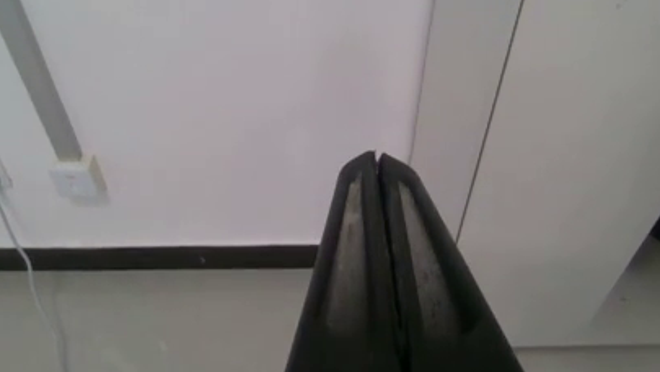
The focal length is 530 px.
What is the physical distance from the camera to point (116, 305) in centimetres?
110.9

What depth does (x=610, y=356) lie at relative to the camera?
107.0 centimetres

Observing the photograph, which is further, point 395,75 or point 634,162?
point 395,75

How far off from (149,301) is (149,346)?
3.98 inches

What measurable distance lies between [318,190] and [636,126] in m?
0.588

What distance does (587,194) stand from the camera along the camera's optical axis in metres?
0.657

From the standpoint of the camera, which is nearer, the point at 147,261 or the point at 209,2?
the point at 209,2

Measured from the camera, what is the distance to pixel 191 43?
81.7cm

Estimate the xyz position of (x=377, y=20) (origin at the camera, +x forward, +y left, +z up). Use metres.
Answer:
(0.807, -0.070, 0.250)

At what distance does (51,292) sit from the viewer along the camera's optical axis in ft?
3.676

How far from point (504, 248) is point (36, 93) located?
75.1cm

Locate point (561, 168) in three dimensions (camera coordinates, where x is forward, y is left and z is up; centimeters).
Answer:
(62.0, -27.0, 2.0)

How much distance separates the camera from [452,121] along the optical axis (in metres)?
0.698

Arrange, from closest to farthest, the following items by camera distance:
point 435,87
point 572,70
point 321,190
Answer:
1. point 572,70
2. point 435,87
3. point 321,190

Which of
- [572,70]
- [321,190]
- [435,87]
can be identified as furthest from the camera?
[321,190]

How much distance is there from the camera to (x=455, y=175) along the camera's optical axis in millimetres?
687

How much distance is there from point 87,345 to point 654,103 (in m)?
1.049

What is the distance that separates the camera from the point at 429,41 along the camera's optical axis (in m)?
0.810

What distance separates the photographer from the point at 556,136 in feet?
1.917

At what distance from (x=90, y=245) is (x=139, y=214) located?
0.150m

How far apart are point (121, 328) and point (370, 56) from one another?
73.7cm

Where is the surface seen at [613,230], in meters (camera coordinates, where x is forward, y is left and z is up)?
(0.712, -0.382, -0.061)

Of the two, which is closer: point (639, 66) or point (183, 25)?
point (639, 66)
